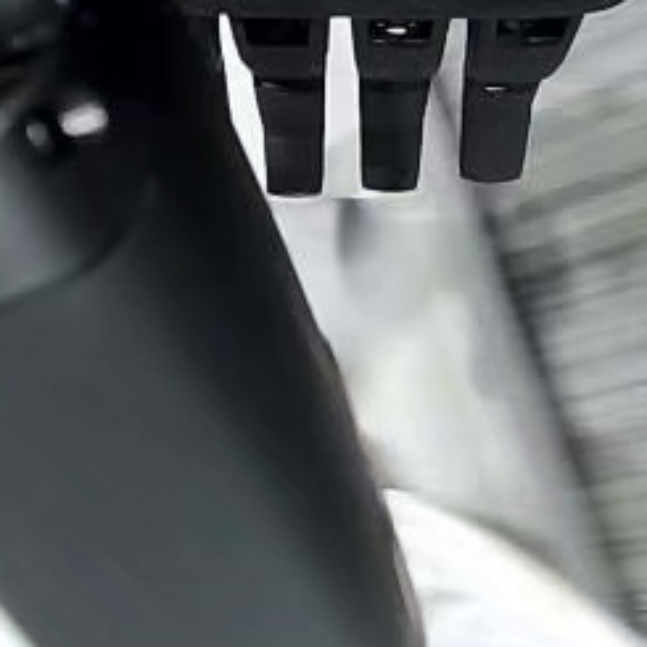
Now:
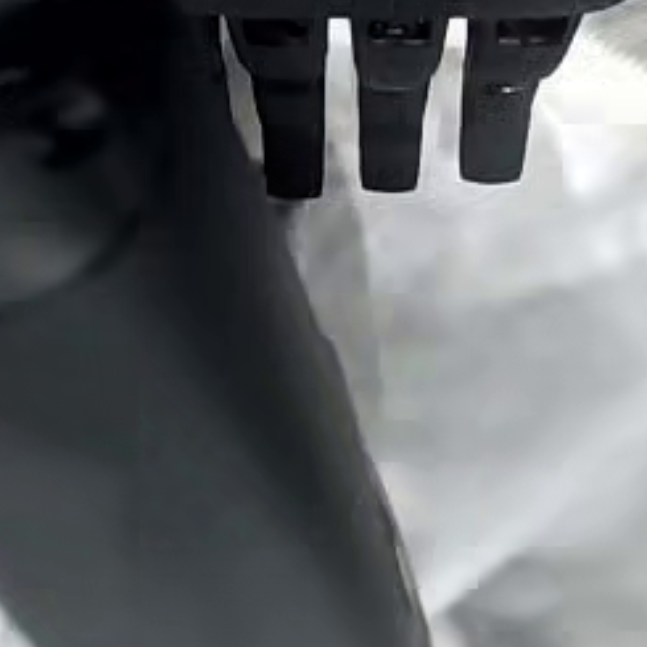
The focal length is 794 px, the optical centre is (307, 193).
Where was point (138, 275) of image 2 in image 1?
on the gripper
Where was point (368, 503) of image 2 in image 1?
on the gripper
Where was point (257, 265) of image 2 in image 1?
on the gripper
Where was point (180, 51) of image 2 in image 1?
on the gripper
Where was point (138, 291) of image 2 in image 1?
on the gripper
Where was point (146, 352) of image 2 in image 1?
on the gripper
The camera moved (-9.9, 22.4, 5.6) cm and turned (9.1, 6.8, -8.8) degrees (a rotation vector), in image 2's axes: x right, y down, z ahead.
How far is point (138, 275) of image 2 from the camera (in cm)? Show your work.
Same point in image 1: it moves with the camera, so can't triangulate
Depth ~ 6.6 cm
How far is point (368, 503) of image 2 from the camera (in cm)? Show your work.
Same point in image 1: it moves with the camera, so can't triangulate
Depth ~ 9.6 cm
